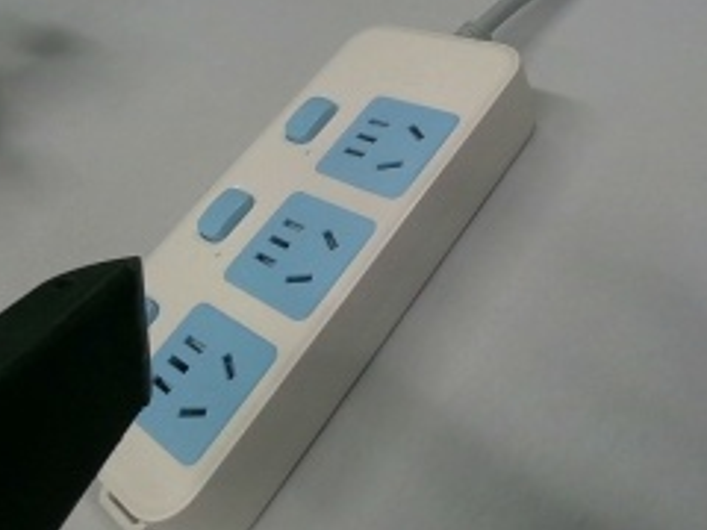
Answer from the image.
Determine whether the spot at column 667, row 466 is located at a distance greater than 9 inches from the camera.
No
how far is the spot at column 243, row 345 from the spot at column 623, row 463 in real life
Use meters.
0.094 meters
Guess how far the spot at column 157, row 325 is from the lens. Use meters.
0.180 meters
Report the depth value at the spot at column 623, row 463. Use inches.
5.6 inches
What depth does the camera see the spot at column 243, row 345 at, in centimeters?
16.4 centimeters
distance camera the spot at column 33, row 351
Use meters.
0.070 meters
